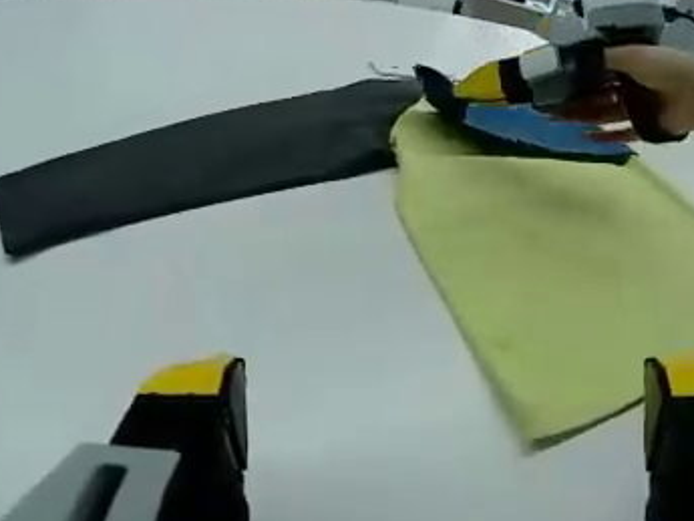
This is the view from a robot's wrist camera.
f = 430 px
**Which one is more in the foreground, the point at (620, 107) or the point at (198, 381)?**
point at (198, 381)

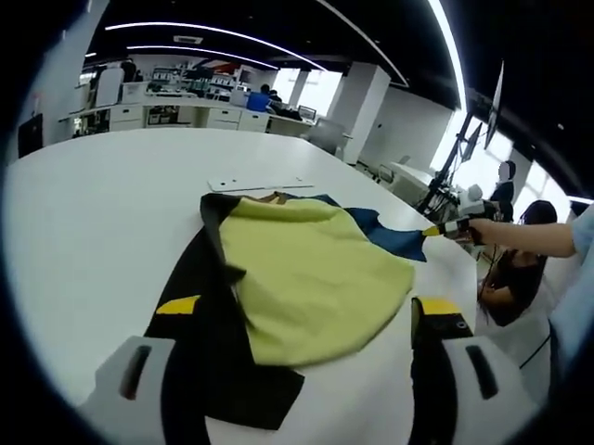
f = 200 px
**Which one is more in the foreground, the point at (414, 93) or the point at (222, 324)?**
point at (222, 324)

